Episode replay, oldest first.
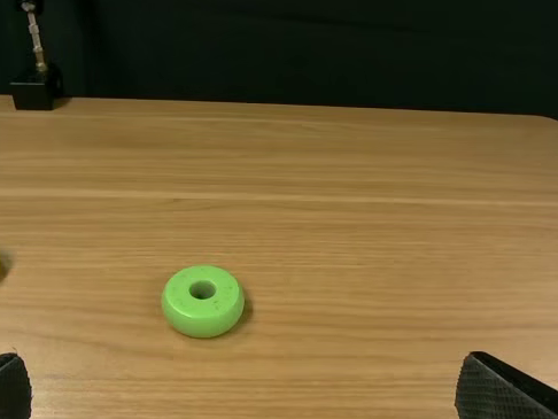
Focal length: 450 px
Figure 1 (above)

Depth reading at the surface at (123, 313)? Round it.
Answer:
29 centimetres
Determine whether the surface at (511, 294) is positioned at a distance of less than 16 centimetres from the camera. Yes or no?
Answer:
no
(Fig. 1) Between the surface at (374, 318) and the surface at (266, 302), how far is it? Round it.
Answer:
7 centimetres
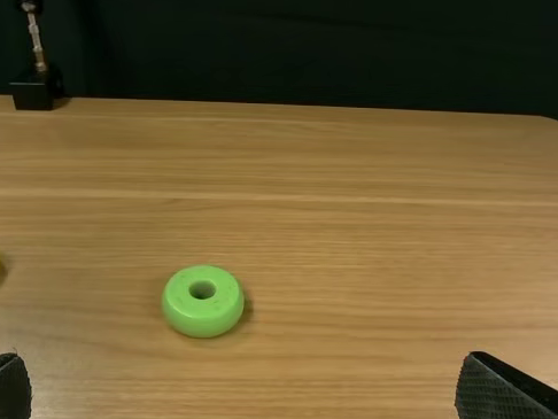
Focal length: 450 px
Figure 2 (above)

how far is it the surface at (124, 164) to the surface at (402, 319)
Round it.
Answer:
30 centimetres
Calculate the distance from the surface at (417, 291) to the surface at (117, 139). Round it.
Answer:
35 centimetres
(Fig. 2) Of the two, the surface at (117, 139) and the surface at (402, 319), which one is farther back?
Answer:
the surface at (117, 139)
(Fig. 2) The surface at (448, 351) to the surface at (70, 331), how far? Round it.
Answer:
24 centimetres
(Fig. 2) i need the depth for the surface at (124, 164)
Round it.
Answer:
44 centimetres
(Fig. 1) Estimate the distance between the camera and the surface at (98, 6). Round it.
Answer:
60 centimetres
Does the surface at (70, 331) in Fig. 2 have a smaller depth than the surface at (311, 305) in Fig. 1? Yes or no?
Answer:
yes
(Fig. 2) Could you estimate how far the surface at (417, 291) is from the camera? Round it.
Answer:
33 centimetres
